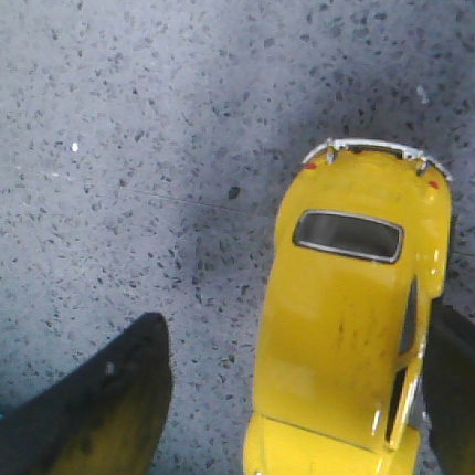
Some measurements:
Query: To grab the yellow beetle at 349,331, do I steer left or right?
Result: It's right for the yellow beetle at 349,331.
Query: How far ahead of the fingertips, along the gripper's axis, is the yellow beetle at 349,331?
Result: The yellow beetle at 349,331 is 7mm ahead.
